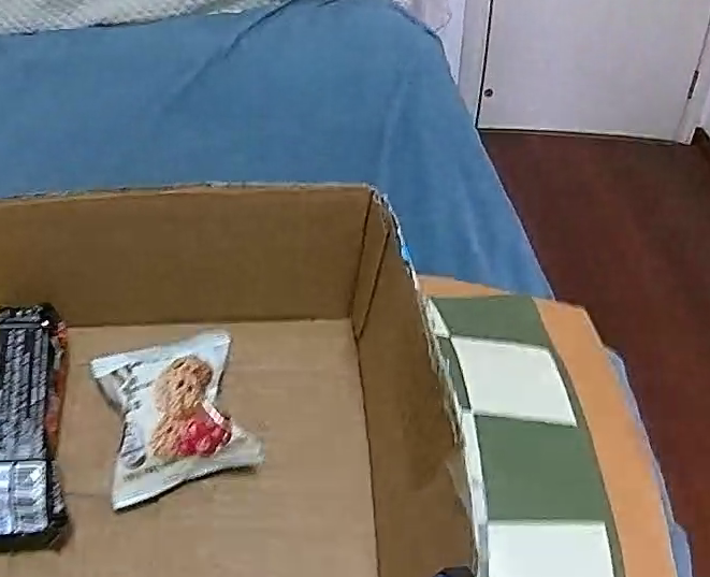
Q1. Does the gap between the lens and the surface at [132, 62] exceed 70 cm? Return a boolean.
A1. true

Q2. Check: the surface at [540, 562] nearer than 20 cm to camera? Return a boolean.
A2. false

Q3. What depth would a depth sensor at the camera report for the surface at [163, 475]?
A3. Maybe 33.8 cm.

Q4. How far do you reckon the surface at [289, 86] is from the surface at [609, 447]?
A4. It's about 103.6 cm.

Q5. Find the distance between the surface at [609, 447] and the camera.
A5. 41.3 cm, roughly.

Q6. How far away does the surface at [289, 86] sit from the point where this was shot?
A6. Close to 127.4 cm.

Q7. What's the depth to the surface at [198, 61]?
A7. Around 134.6 cm.

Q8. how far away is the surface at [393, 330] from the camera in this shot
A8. 35.8 cm.

